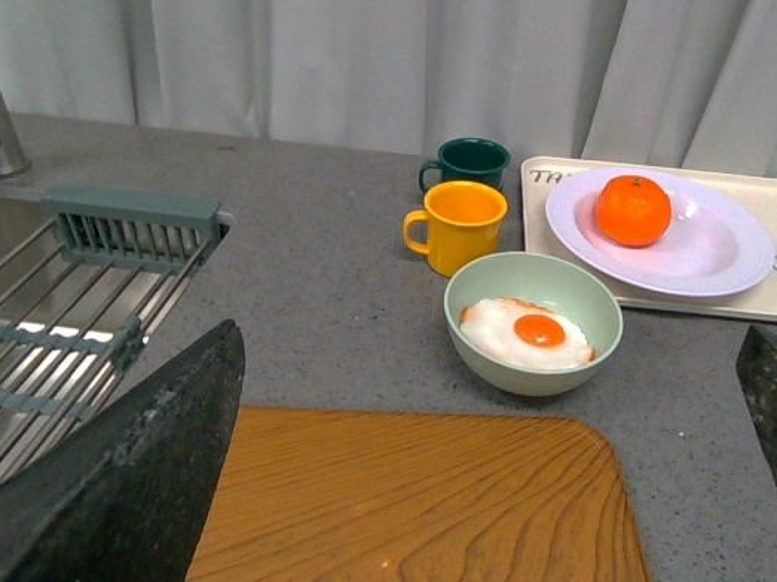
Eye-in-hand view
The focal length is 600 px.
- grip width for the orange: 2.8 inches
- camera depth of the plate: 24.0 inches
